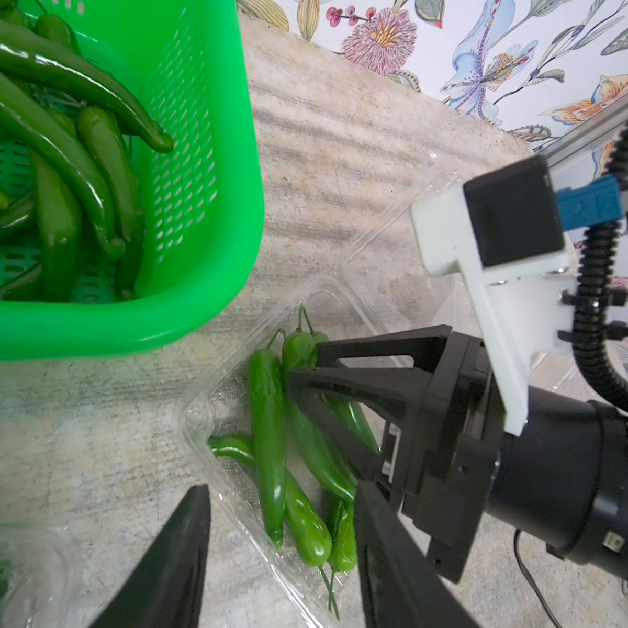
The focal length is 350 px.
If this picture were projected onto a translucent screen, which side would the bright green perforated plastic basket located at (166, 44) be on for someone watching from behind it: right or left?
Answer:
right
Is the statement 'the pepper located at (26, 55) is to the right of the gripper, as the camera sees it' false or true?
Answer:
false
